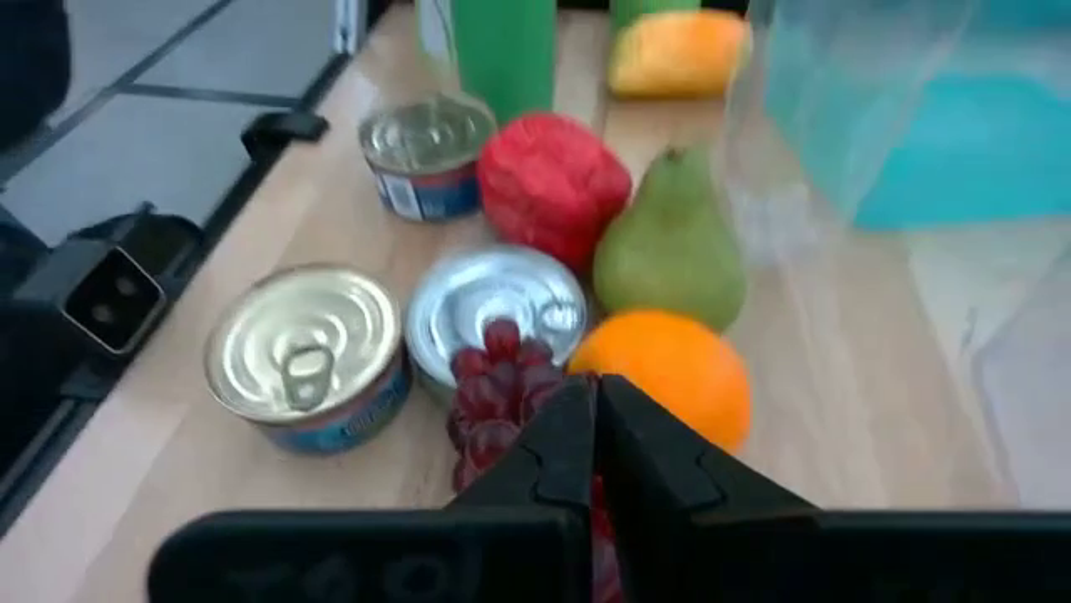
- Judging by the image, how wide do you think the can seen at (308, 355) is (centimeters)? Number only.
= 8.5
